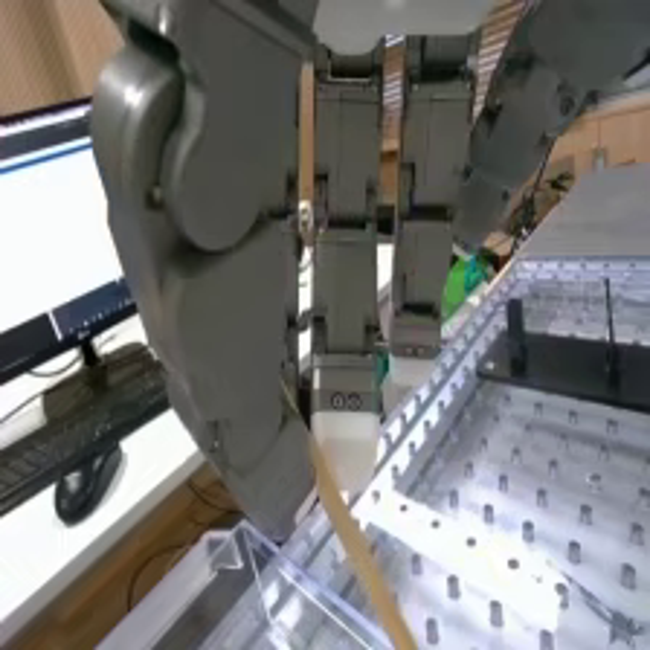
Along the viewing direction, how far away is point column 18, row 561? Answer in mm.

455 mm.

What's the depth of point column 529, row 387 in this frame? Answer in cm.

34.6 cm.

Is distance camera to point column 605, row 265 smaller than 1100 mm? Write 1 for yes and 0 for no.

1

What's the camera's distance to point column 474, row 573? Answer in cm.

23.0 cm.

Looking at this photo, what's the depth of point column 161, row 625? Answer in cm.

18.5 cm.

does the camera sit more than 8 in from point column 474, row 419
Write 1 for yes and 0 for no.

1

